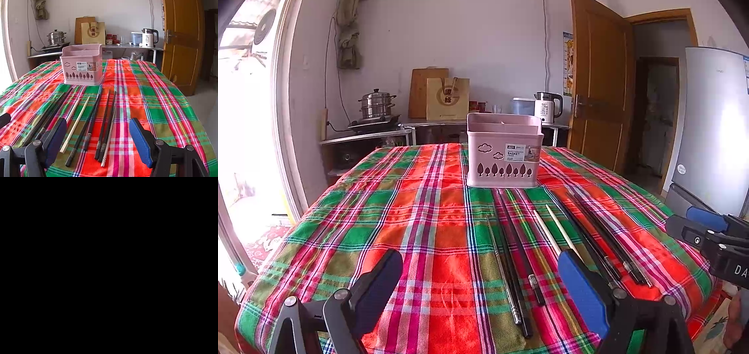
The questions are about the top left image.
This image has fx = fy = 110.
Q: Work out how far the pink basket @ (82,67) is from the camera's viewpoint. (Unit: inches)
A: Its depth is about 15.2 inches.
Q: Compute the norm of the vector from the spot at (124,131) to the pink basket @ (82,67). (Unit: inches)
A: Approximately 10.4 inches.
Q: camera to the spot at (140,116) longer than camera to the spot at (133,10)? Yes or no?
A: No.
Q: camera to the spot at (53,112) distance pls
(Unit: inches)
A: Depth: 10.7 inches.
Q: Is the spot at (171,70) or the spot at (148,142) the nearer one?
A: The spot at (148,142).
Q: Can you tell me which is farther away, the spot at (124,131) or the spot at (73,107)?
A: the spot at (73,107)
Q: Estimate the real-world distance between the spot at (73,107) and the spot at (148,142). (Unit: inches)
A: It comes to 9.8 inches.
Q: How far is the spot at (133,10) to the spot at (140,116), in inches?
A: Best guess: 68.7 inches.
